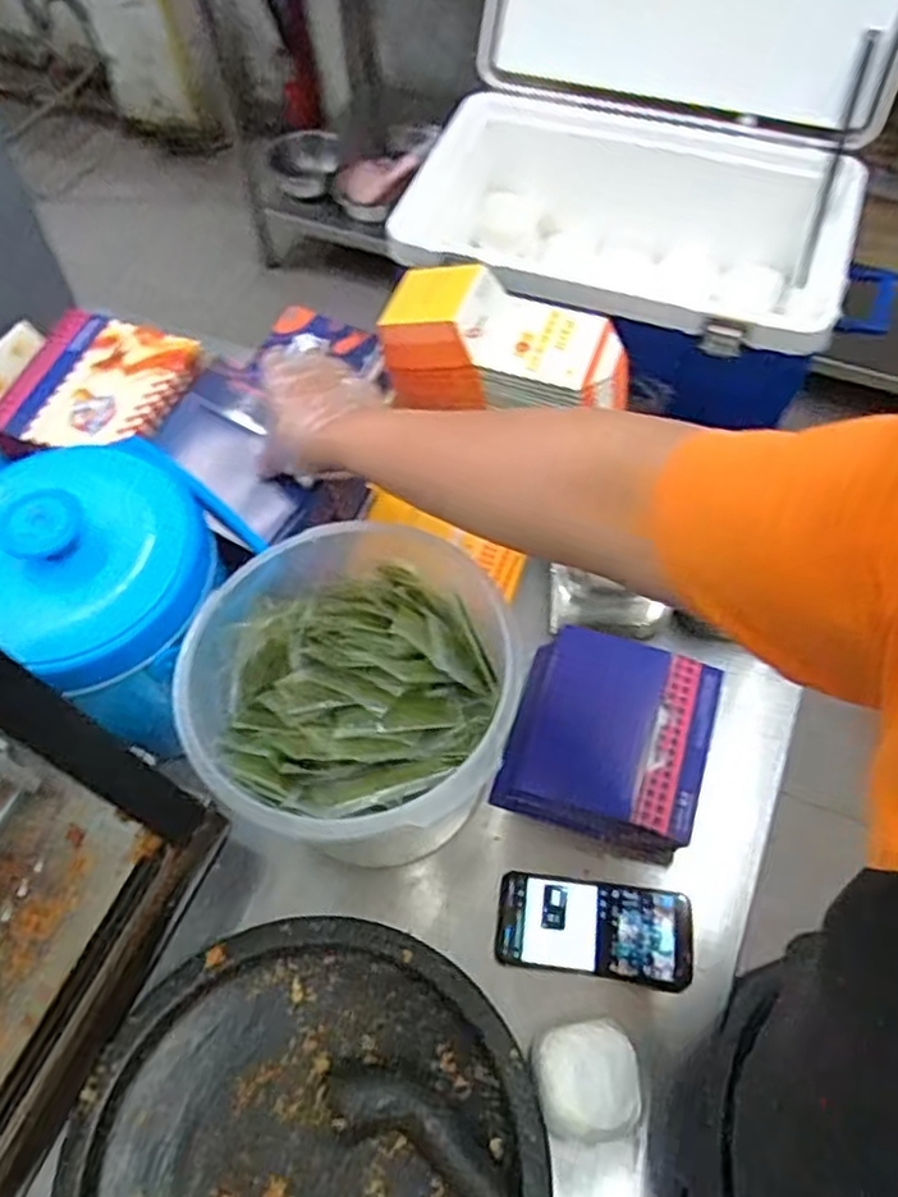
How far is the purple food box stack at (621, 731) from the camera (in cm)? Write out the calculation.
Edge pixels: (644, 644), (583, 835)
True size across the view ≈ 19.0 cm
Apparent size = sqrt((644 - 583)^2 + (835 - 644)^2) = 201 px
Focal length ≈ 830 px
Depth = focal length * true size / apparent size = 830 * 19.0 / 201 = 78.5 cm
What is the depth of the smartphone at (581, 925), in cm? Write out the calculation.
Edge pixels: (496, 914), (693, 946)
True size across the view ≈ 17.4 cm
Apparent size = sqrt((693 - 496)^2 + (946 - 914)^2) = 200 px
Depth = focal length * true size / apparent size = 830 * 17.4 / 200 = 72.2 cm
